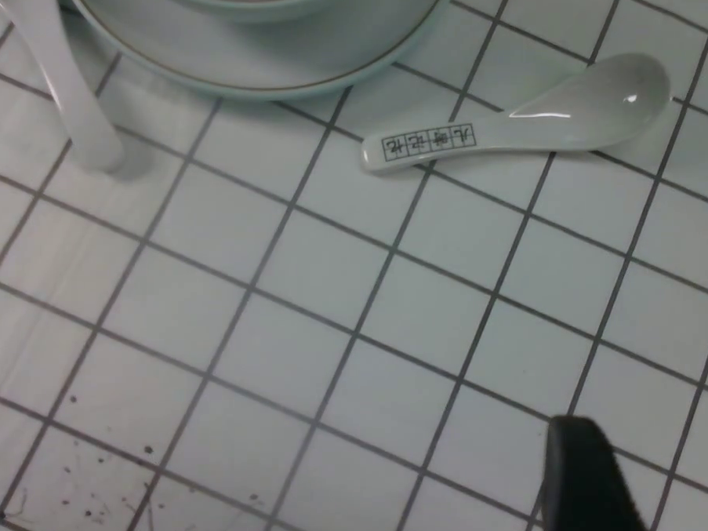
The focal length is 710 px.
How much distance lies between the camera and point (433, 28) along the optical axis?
331 mm

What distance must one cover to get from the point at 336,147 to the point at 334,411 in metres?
0.12

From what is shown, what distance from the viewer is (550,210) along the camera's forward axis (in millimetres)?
312

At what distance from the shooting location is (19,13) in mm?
332

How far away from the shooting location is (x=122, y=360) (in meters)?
0.30

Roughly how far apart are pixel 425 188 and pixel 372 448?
0.11 m

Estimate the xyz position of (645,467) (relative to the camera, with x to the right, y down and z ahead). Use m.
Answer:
(0.122, 0.084, 0.286)

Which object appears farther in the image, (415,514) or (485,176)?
(485,176)

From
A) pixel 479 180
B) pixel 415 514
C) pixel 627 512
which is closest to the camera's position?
pixel 627 512

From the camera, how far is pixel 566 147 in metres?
0.31

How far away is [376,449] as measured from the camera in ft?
0.95

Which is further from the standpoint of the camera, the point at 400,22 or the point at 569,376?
the point at 400,22

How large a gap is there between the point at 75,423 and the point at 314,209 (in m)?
0.13

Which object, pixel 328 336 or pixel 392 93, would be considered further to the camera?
pixel 392 93

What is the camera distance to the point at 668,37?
0.33 meters

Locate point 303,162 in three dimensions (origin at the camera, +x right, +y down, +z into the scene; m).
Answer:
(-0.022, -0.045, 0.317)

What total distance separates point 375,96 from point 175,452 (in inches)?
6.84

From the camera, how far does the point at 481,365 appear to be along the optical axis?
0.973 feet

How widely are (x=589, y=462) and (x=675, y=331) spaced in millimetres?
233

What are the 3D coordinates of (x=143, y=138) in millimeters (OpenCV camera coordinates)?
(-90, -55, 319)

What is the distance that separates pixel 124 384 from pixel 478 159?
6.97 inches

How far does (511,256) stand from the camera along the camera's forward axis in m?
0.31

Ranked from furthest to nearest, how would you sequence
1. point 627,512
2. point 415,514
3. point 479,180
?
point 479,180, point 415,514, point 627,512
